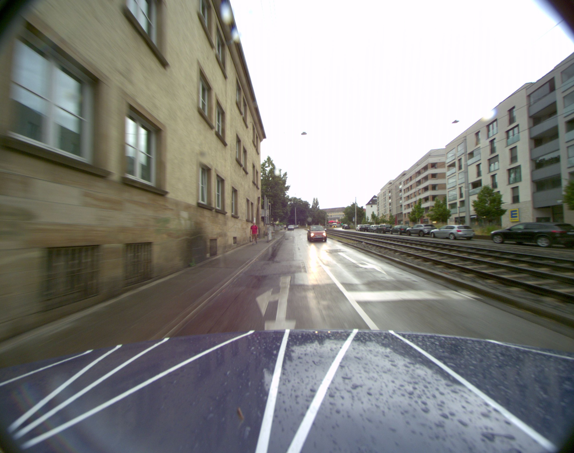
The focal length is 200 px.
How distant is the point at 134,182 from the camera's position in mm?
5036

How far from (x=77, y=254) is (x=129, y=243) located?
1103mm

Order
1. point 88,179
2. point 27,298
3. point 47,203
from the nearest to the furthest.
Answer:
point 27,298
point 47,203
point 88,179

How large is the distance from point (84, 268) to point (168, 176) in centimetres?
324

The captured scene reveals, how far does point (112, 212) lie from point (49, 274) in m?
1.40

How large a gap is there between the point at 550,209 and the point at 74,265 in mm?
43931

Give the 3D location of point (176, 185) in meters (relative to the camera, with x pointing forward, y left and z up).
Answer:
(6.39, 3.55, 1.36)

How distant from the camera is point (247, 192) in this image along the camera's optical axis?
1631cm

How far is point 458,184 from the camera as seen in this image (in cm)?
4117

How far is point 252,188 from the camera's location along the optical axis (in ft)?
59.8

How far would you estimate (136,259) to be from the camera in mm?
4867

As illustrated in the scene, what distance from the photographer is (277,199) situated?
130ft

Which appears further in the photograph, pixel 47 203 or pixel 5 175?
pixel 47 203

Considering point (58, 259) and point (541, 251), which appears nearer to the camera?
point (58, 259)

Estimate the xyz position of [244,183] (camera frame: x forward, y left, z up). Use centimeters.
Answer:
(1522, 331, 346)

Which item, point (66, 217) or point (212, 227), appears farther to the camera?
point (212, 227)

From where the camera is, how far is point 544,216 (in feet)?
85.6

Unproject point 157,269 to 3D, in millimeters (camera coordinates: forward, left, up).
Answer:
(5457, 3543, -1117)

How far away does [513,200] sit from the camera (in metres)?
28.8

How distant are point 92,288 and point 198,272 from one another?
10.6 feet

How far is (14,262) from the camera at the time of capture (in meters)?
2.68

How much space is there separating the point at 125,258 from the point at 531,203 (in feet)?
138

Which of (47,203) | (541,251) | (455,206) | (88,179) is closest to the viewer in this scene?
(47,203)
